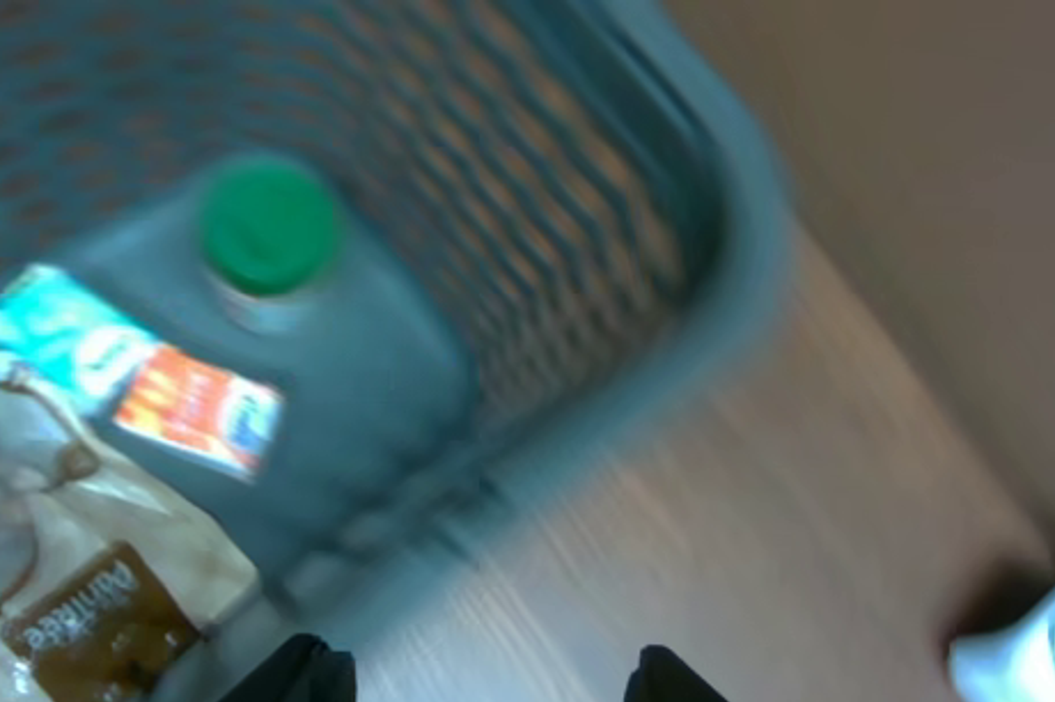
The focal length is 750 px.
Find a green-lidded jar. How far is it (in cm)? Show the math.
Pixel: (274, 230)
Edge pixels: (200, 245), (340, 245)
Span in the image = 340 - 200 = 140 px
Physical span ~ 6.9 cm
Depth = focal length * physical span / span in the image = 750 * 6.9 / 140 = 37.0 cm
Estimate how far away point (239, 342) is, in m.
0.445
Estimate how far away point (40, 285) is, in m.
0.392
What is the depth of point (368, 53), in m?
0.363
